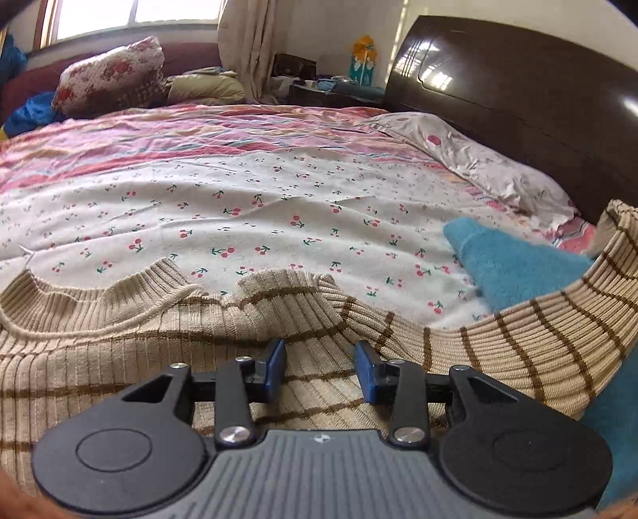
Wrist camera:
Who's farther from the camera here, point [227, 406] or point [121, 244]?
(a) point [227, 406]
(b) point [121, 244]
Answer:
(b)
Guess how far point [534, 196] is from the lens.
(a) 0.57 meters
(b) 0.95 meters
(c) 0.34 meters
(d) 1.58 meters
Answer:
(a)
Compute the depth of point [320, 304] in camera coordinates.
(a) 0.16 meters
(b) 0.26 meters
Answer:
(a)
